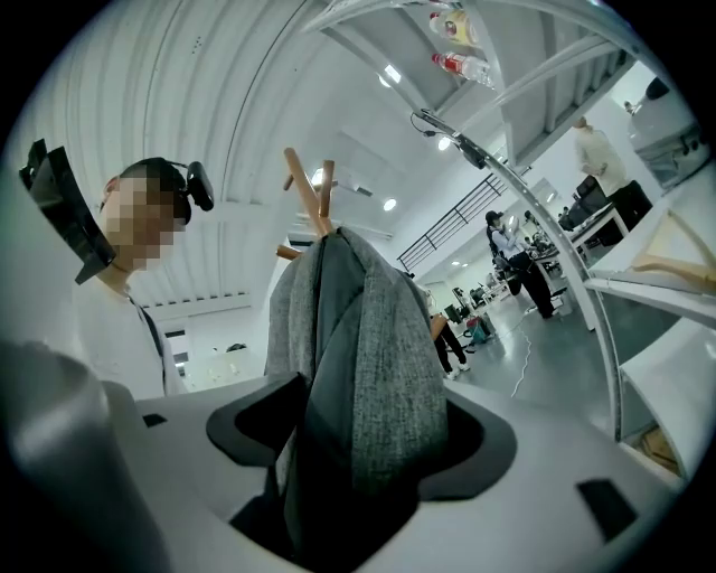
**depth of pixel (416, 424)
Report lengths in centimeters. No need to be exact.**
6 centimeters

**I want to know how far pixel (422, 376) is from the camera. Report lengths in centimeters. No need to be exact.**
7 centimeters

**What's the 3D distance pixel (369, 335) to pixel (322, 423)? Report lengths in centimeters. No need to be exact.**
5 centimeters

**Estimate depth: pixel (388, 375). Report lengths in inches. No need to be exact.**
3 inches

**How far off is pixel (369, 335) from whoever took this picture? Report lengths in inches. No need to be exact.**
3 inches

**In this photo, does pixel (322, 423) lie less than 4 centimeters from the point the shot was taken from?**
nope

